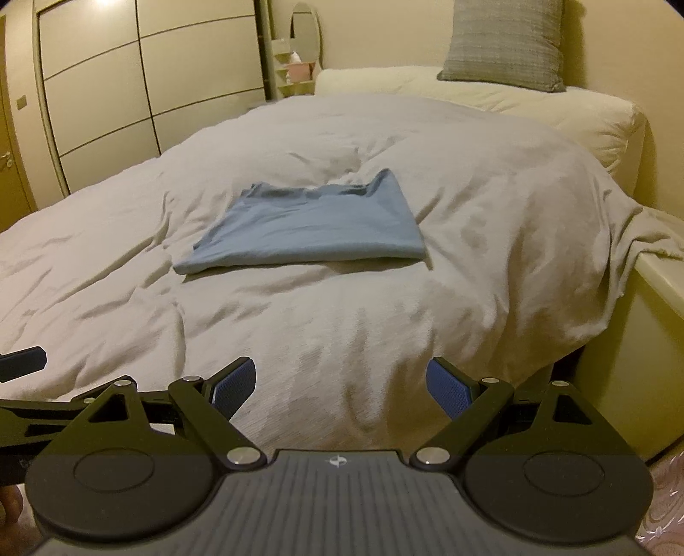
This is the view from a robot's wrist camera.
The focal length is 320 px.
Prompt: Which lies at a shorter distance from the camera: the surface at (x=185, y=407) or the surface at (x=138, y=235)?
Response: surface at (x=185, y=407)

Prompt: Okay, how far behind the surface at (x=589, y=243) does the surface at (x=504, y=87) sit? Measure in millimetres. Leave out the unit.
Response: 269

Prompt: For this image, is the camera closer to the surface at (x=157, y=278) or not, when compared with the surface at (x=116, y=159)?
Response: Yes

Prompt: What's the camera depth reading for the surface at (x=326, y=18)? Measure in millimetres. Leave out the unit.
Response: 1237

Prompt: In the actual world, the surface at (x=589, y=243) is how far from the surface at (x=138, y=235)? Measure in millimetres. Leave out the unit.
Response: 792

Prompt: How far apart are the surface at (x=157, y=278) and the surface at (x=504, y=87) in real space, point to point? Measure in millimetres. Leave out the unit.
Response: 921

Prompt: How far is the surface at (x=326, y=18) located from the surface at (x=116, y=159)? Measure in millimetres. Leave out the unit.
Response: 1579

